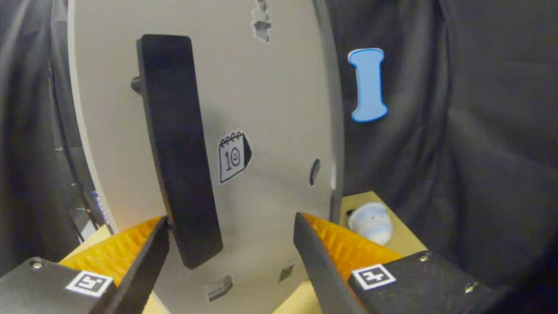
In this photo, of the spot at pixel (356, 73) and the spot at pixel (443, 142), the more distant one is the spot at pixel (443, 142).
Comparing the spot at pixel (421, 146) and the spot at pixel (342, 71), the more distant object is the spot at pixel (421, 146).
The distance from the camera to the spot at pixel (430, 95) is 34 inches.
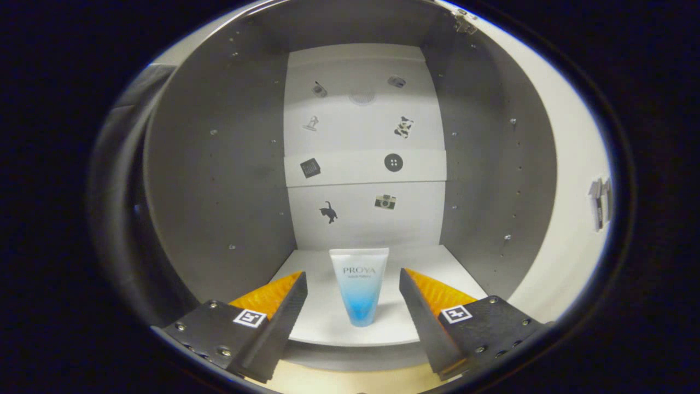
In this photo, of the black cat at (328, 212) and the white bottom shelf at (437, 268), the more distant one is the black cat.
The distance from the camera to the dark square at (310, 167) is 14 inches.
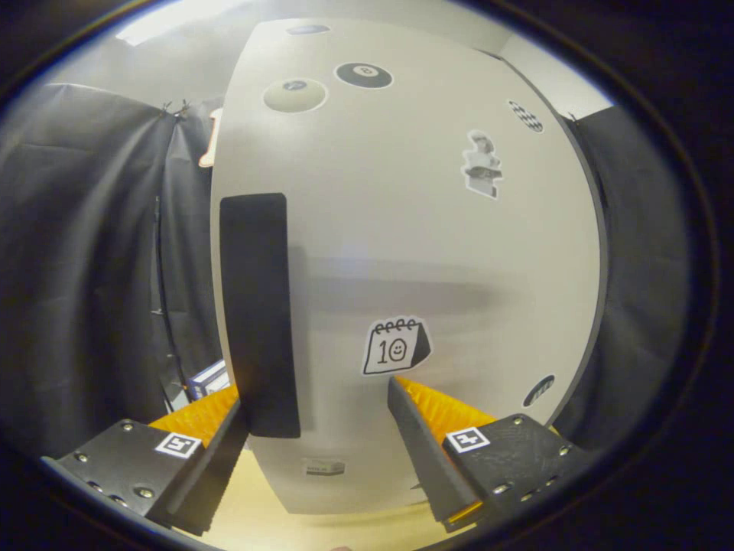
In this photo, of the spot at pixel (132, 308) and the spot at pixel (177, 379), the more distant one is the spot at pixel (177, 379).
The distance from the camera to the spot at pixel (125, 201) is 19 inches.
